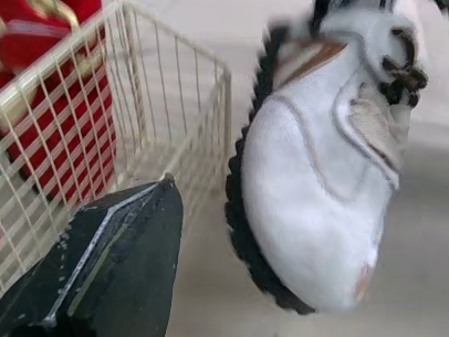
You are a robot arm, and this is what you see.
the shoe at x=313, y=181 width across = 2.3 inches
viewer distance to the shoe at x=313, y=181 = 5.7 inches
